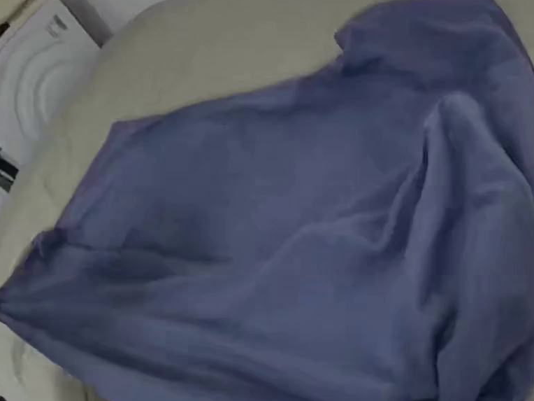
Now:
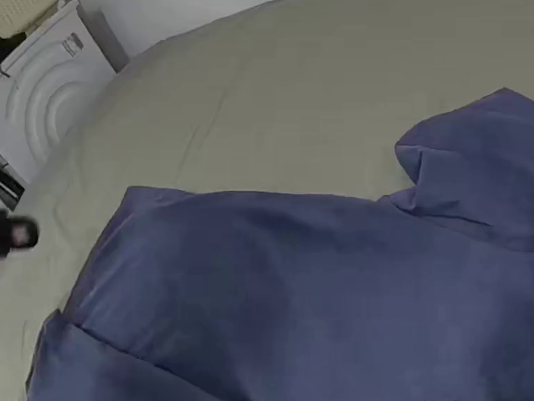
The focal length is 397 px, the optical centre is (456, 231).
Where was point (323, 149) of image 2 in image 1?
[281, 74]
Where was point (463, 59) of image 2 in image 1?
out of view
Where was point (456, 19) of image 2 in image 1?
out of view
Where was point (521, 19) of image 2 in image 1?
out of view
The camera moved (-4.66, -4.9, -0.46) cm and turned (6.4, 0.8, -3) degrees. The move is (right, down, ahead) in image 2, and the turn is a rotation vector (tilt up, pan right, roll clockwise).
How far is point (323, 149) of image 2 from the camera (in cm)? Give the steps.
Same point in image 1: (281, 74)
Lens distortion: too large to triangulate
Depth by eye ≈ 40.7 cm
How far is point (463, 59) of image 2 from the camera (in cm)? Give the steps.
Same point in image 1: out of view, so can't triangulate
Depth by eye ≈ 46.5 cm
